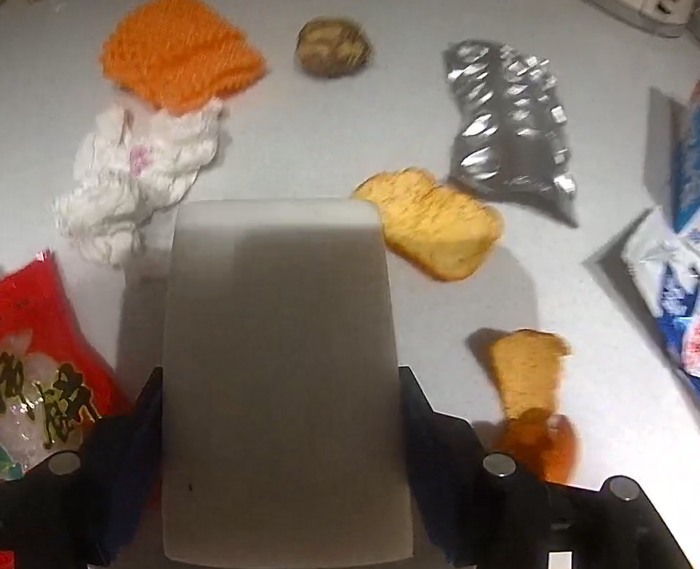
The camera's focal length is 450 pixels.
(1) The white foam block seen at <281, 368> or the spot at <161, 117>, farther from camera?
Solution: the spot at <161, 117>
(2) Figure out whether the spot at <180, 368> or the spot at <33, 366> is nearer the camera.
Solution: the spot at <180, 368>
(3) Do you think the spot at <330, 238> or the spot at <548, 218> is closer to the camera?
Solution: the spot at <330, 238>
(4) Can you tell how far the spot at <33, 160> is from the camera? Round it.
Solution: about 19 cm
